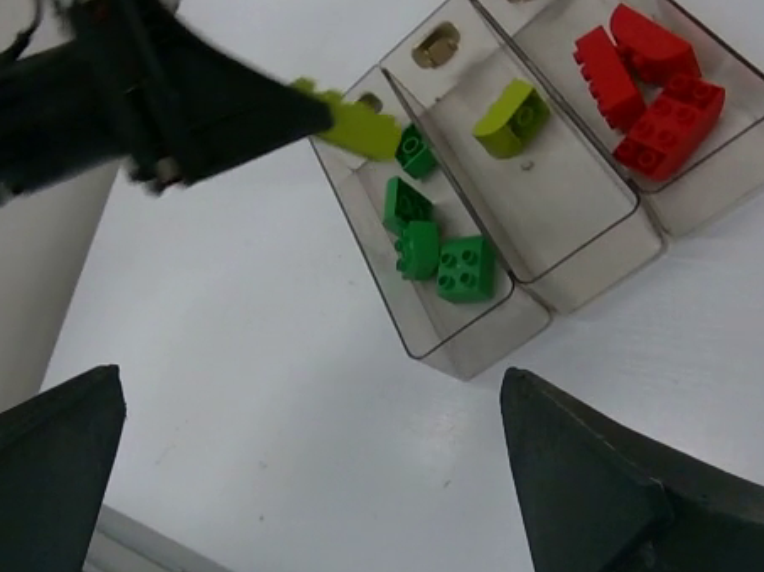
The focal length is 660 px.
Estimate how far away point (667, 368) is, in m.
0.363
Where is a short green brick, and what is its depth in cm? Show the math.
Position in the image: (419, 243)
Opposite edges: (417, 221), (417, 279)
Span in pixels = 279 − 221 = 58 px
True span ≈ 4.0 cm
Depth = focal length × true span ÷ span in pixels = 660 × 4.0 ÷ 58 = 45.5 cm
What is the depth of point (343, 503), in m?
0.465
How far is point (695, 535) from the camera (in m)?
0.069
